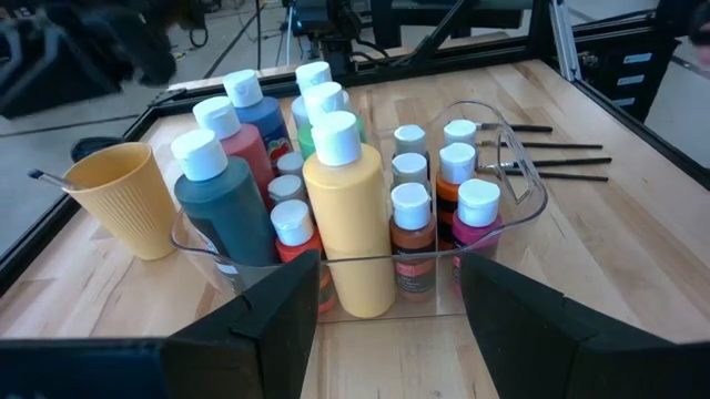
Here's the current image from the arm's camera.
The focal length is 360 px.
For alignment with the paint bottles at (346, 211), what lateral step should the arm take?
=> Probably 0.017 m left.
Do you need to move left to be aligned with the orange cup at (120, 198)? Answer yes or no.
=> yes
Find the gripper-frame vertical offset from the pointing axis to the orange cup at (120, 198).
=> Shift 0.053 m down.
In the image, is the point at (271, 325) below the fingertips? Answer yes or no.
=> Yes.
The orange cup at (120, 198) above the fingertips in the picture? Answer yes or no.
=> Yes.
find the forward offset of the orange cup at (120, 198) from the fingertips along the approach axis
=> About 0.210 m along the axis.
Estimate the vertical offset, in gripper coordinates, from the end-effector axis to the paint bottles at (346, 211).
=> Move the gripper 0.022 m down.
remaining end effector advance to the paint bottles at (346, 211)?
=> 0.103 m.
